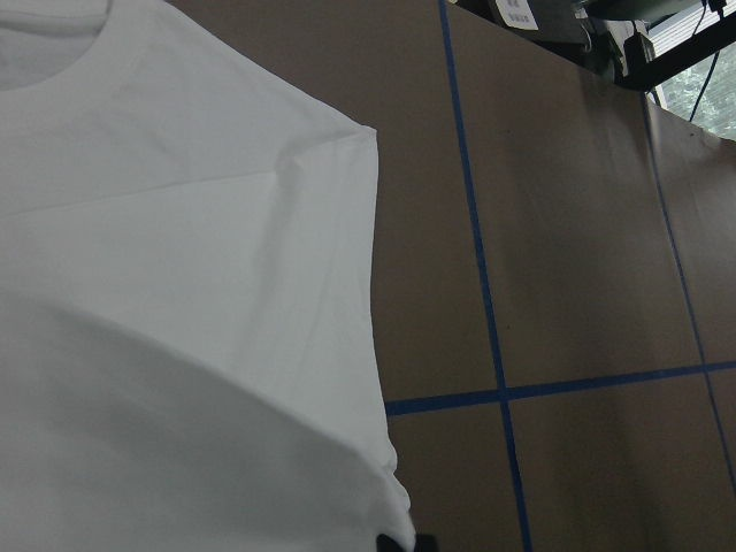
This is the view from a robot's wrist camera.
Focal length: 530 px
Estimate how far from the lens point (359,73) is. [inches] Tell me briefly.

In this image, the depth of point (359,73) is roughly 17.7 inches.

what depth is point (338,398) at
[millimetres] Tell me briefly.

The distance from the camera to point (338,398) is 345 millimetres.

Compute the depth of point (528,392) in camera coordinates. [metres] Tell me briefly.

Looking through the camera, point (528,392) is about 0.469 metres away.

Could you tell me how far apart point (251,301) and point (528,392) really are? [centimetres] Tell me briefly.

The distance separating point (251,301) and point (528,392) is roughly 26.8 centimetres.

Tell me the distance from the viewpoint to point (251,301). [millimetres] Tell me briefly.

The range from the camera to point (251,301) is 329 millimetres.

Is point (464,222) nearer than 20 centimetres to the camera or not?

no

